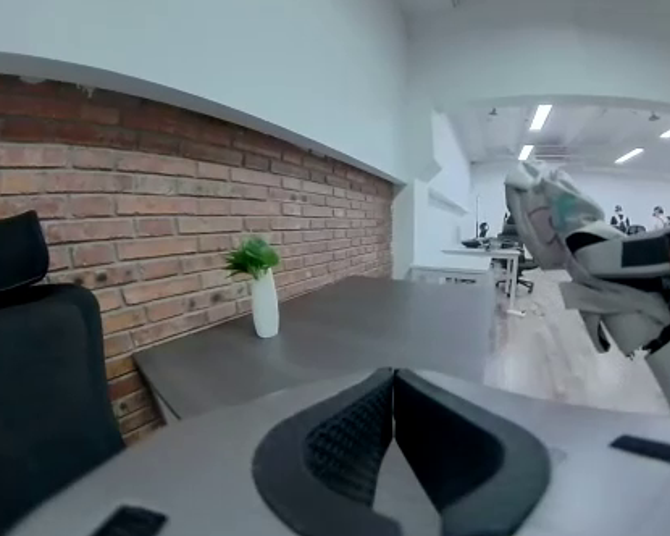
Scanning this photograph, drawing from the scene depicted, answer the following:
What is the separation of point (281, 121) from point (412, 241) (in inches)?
57.27

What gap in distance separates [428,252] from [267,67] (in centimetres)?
200.4

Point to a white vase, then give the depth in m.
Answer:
(262,289), 0.703 m

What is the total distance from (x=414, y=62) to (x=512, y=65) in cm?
88.2

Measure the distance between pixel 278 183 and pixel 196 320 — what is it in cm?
60.6

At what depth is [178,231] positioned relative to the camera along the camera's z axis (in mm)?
703

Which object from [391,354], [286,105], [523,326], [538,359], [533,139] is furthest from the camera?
[533,139]

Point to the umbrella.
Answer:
(561, 217)

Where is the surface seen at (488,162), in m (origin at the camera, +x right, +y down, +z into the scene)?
(3.602, -2.559, 4.754)

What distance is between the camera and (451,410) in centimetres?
7.1

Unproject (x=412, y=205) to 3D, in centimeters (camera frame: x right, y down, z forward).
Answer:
(63.1, -51.8, 189.8)

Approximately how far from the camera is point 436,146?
5.830ft

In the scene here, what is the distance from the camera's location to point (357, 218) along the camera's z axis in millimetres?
1533

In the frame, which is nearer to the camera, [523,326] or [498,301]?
[523,326]

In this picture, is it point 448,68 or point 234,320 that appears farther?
point 448,68

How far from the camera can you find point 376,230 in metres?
1.77

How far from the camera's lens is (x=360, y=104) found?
3.915ft

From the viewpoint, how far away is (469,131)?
4.04m

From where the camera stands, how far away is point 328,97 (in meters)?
0.97
